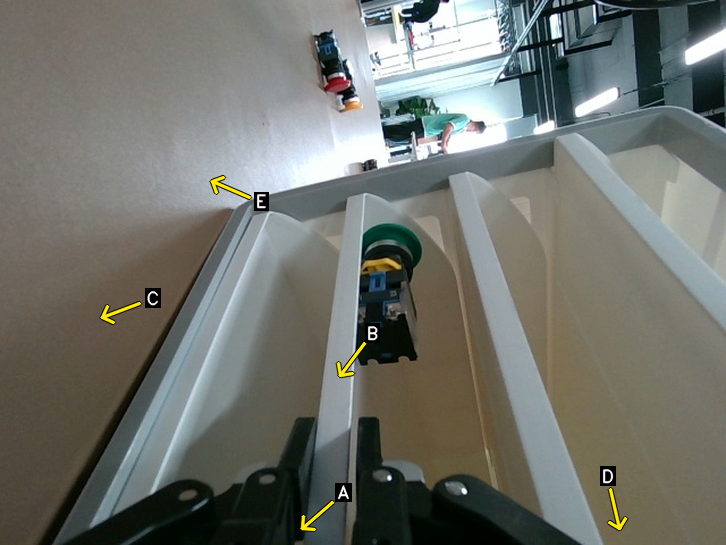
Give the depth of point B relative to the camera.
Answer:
16.6 centimetres
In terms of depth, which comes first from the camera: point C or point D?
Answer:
point C
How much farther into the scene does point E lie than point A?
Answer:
15.3 centimetres
